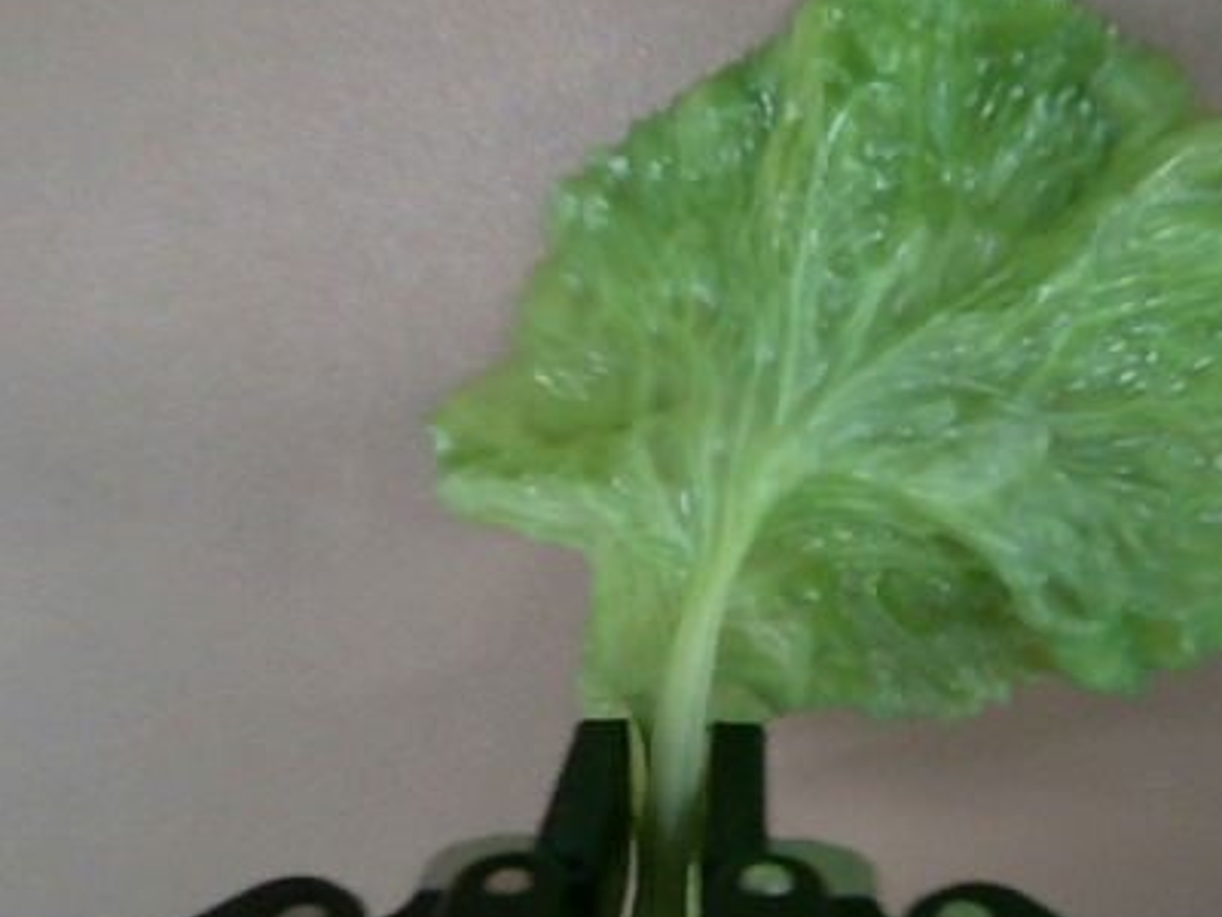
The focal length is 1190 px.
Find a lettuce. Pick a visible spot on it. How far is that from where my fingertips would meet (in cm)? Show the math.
Where the fingertips would meet: pixel (665, 837), depth: about 16.4 cm
Lettuce: pixel (902, 389), depth: about 16.0 cm
Forward = object depth - fingertip depth = 16.0 - 16.4 = -0.4 cm
Right of the fingertips: about 3.2 cm
Down from the fingertips: about -6.2 cm
Straight-line distance = sqrt(forward^2 + right^2 + down^2) = sqrt((-0.4)^2 + 3.2^2 + (-6.2)^2) = 7.0 cm
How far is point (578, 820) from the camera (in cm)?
13.4
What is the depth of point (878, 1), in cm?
16.1
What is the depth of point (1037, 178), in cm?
15.9
